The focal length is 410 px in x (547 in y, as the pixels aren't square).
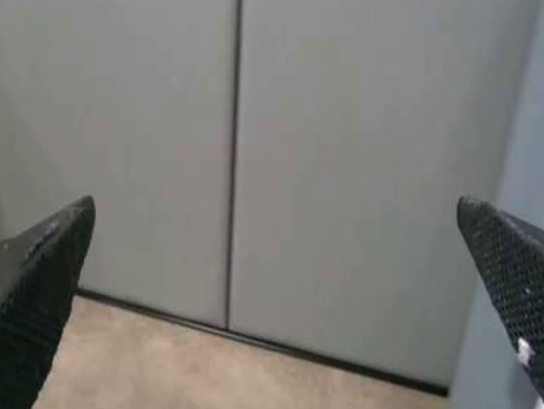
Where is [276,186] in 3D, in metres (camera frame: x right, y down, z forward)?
(0.006, -0.024, 0.700)

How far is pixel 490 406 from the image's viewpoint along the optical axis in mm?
526

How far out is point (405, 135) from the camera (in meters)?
0.63

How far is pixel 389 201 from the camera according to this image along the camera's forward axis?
667mm

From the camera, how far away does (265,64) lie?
0.63 meters

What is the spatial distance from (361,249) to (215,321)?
31.4 centimetres

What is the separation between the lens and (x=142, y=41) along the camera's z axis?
65.8cm

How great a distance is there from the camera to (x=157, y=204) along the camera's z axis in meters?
0.76

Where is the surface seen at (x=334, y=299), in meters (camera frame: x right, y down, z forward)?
(0.109, 0.127, 0.751)

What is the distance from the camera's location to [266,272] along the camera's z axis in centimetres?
76.2

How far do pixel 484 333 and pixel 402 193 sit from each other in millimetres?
184

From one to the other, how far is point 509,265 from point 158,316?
0.81 metres

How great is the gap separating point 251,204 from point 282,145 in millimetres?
102

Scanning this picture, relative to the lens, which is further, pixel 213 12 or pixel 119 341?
pixel 119 341

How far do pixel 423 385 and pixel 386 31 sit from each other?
481 mm

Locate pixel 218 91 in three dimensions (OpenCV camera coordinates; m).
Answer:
(-0.089, -0.139, 0.664)

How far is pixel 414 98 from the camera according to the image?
0.60 metres

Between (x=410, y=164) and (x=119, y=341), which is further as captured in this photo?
(x=119, y=341)

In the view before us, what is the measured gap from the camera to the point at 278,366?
784 millimetres

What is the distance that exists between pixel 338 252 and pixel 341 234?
2.6 cm

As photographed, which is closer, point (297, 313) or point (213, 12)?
point (213, 12)
